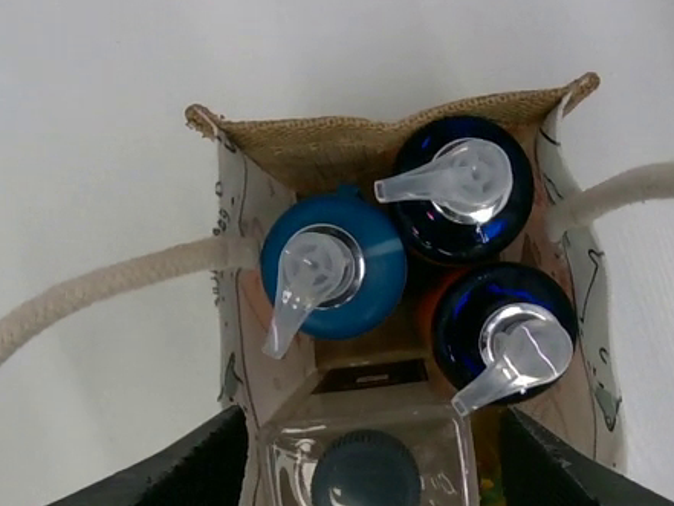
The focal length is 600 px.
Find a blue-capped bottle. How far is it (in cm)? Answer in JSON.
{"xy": [332, 259], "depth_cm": 18.5}
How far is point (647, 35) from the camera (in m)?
0.345
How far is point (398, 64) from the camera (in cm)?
34.9
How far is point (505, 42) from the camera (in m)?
0.347
